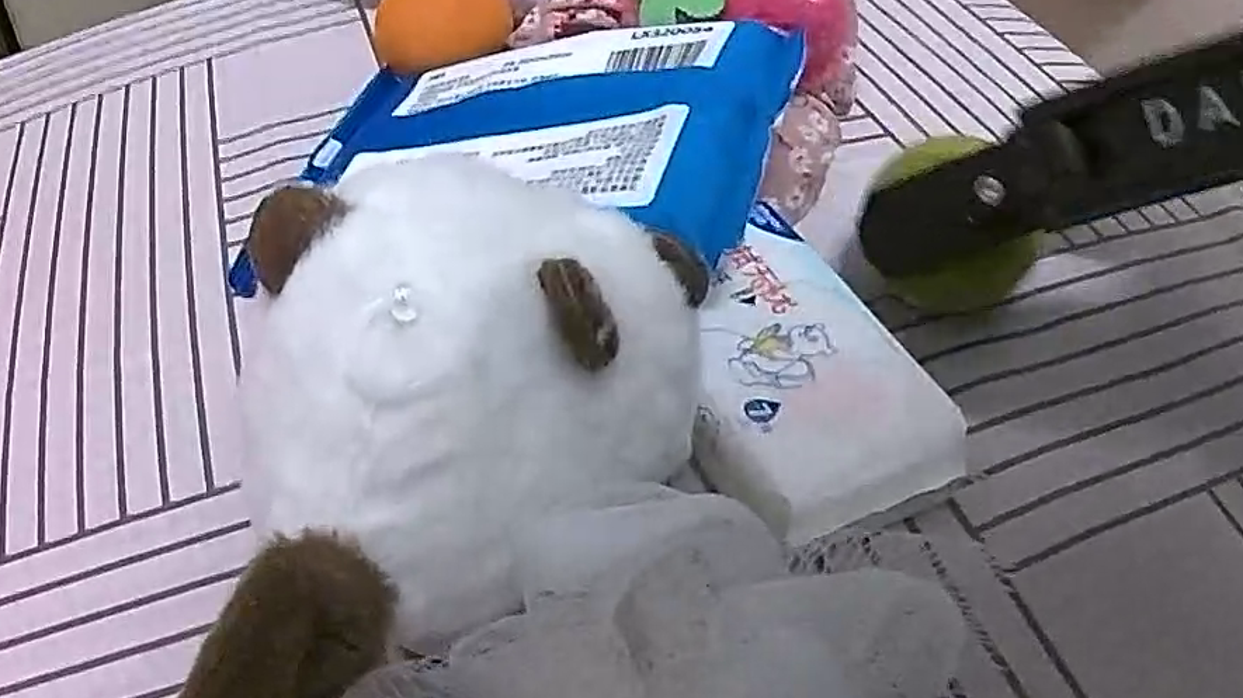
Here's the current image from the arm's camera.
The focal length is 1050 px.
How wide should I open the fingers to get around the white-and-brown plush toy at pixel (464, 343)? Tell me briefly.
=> Something like 67mm.
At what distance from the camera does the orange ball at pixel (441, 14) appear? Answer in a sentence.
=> I'd estimate 265mm.
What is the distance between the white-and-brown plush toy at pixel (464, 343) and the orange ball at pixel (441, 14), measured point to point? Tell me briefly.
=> About 175mm apart.
